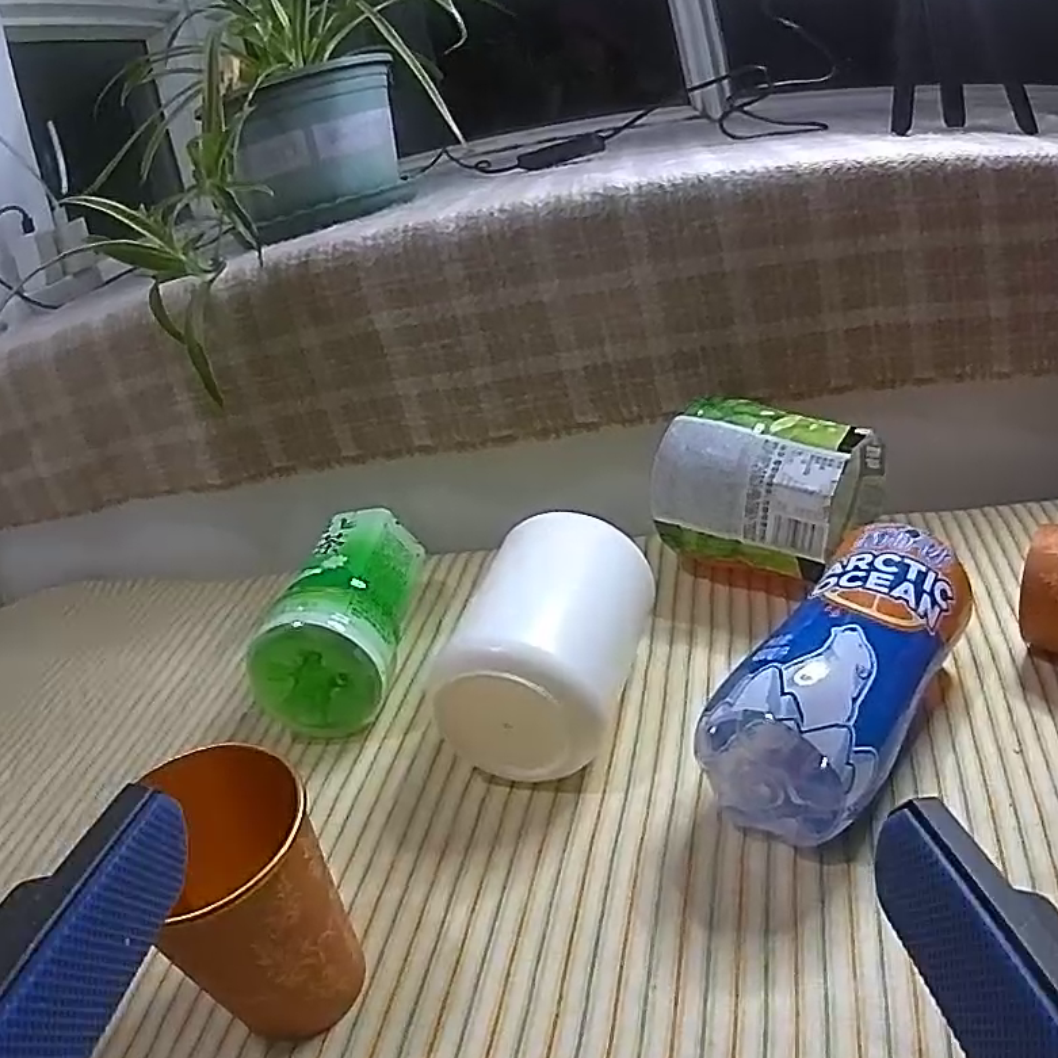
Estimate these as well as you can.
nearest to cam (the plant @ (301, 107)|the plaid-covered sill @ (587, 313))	plaid-covered sill
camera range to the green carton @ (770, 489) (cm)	37.0
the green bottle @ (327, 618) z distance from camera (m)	0.355
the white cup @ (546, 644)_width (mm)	69
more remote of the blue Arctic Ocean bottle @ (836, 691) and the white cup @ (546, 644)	white cup
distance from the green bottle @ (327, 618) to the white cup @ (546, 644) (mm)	107
